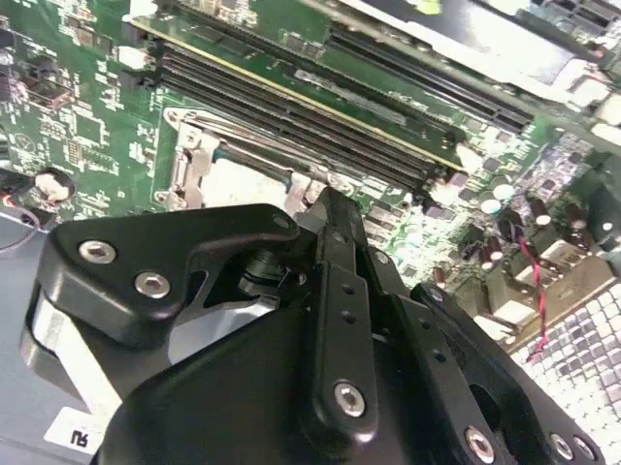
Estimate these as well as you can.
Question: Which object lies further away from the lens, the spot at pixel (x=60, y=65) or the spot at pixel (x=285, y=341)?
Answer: spot at pixel (x=60, y=65)

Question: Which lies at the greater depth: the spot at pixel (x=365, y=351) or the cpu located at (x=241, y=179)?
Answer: cpu located at (x=241, y=179)

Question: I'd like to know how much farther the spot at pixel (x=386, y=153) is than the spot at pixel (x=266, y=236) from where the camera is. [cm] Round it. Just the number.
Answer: 7

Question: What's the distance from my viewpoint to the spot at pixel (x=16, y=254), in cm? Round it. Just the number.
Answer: 24

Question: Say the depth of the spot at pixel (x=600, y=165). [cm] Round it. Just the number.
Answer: 17

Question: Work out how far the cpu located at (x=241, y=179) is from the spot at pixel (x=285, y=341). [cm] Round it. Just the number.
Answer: 14

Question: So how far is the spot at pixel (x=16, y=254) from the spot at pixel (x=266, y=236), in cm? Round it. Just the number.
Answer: 22

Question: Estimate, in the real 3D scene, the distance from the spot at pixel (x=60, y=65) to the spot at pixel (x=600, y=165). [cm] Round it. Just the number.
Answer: 26

